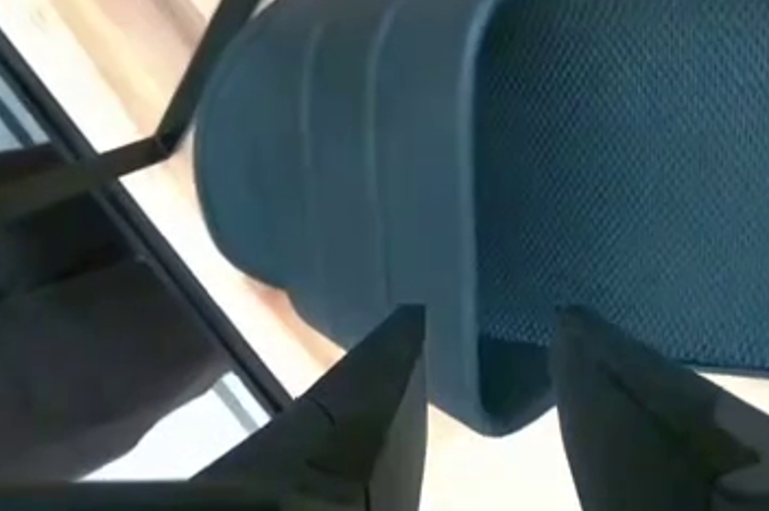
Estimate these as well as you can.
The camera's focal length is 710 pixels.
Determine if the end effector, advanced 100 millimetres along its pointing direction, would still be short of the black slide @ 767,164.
No.
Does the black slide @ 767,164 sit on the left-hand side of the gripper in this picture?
No.
